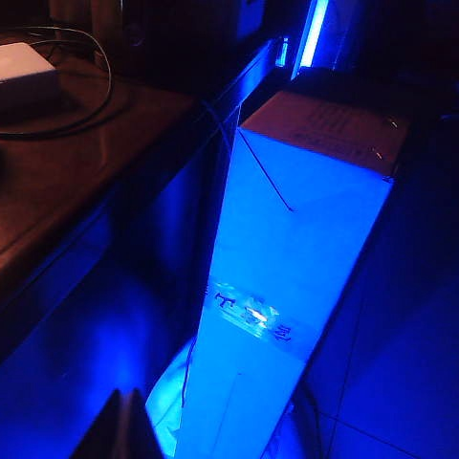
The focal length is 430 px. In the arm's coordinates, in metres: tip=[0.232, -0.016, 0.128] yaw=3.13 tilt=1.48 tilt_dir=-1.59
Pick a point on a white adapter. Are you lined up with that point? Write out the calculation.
White adapter: at (6, 76)
Going straight down, the gripper lands: below the picture
Offset right in the picture ≈ -0.135 m
Offset up in the picture ≈ 0.326 m
Picture right, in the arm's axes = (cos(yaw), sin(yaw)) = (cos(3.13), sin(3.13)) = (-1.000, 0.012)
Picture up, in the arm's axes = (-sin(yaw), cos(yaw)) = (-0.012, -1.000)
Move = offset right × picture right + offset up × picture up = -0.135 × (-1.000, 0.012) + 0.326 × (-0.012, -1.000) = (0.131, -0.328) m
Target = tip + move = (0.232, -0.016) + (0.131, -0.328) = (0.363, -0.344) m
Distance to move = √(0.131² + (-0.328)²) = 0.353 m
Lined up (within 0.02 m)? 0.353 ≥ 0.02, so no
